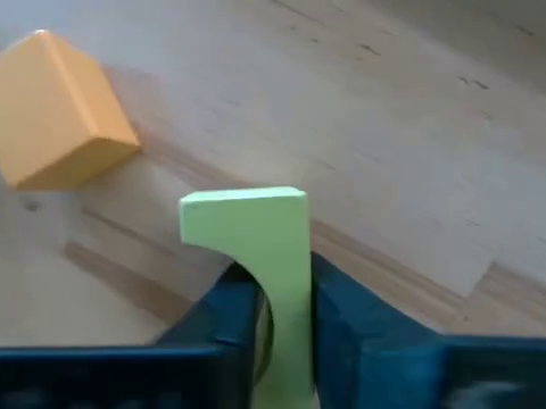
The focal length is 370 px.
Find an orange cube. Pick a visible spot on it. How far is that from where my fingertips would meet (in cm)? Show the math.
Where the fingertips would meet: at (277, 268), depth ≈ 10.9 cm
Orange cube: at (46, 108), depth ≈ 9.0 cm
Ahead = object depth − fingertip depth = 9.0 − 10.9 = -1.9 cm
Right of the fingertips ≈ -5.8 cm
Down from the fingertips ≈ -4.2 cm
Straight-line distance = √(ahead² + right² + down²) = √((-1.9)² + (-5.8)² + (-4.2)²) = 7.4 cm
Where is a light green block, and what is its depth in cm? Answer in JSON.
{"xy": [257, 243], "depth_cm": 8.4}
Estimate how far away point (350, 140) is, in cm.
11.1
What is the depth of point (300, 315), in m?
0.084
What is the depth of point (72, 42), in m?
0.119
